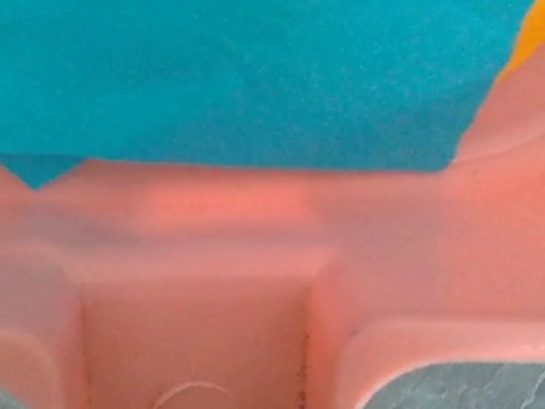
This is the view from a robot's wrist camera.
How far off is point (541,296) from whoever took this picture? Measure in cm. 6 centimetres
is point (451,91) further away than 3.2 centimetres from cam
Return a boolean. True
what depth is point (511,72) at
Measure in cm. 8 centimetres
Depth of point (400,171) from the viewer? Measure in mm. 77 millimetres
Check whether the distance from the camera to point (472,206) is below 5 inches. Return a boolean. True
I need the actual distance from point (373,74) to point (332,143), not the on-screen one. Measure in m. 0.01 metres
